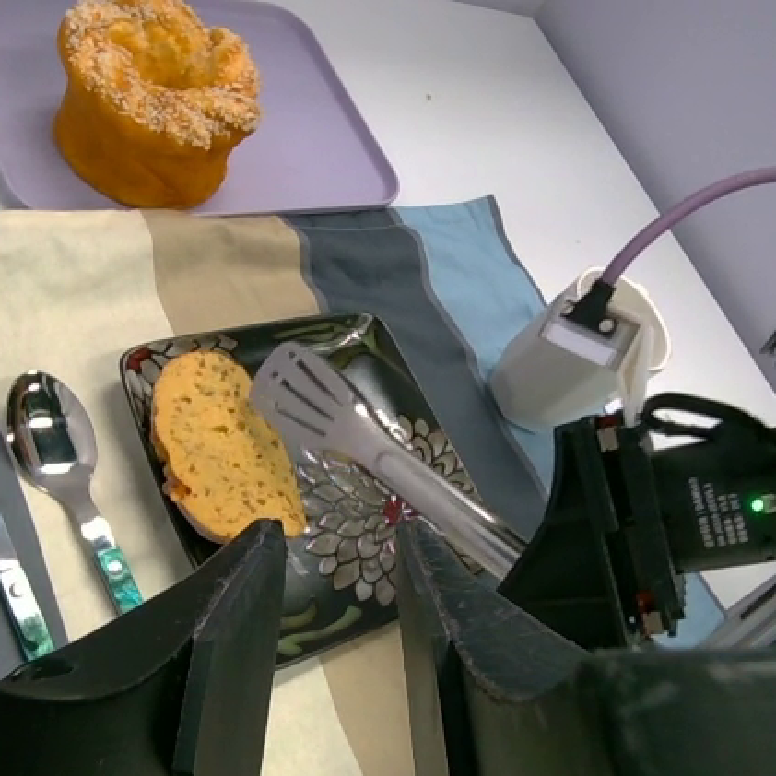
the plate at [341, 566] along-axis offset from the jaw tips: 12.7 cm
